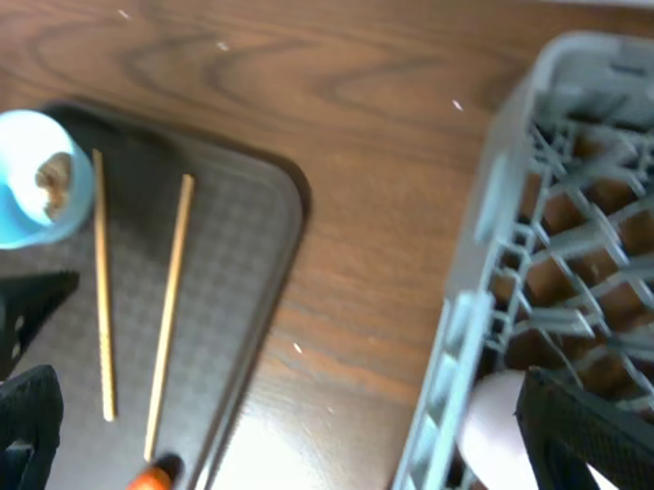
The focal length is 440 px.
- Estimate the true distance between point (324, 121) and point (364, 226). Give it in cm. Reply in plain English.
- Roughly 9.9 cm.
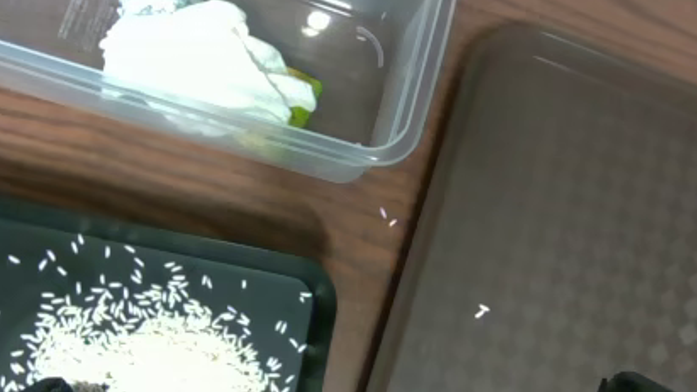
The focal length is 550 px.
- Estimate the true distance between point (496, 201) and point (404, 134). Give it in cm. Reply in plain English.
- Roughly 12.6 cm.
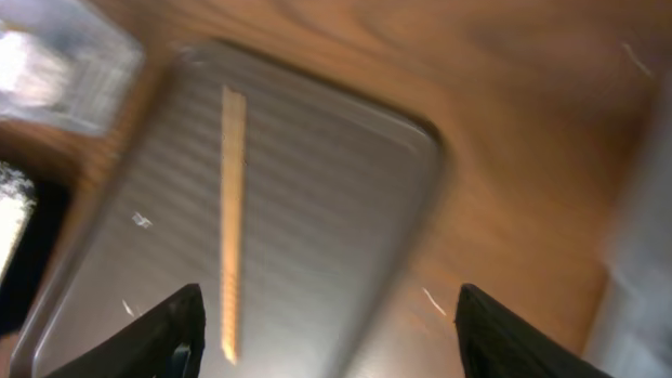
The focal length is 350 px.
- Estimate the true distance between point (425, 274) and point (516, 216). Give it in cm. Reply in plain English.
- Roughly 8.3 cm.
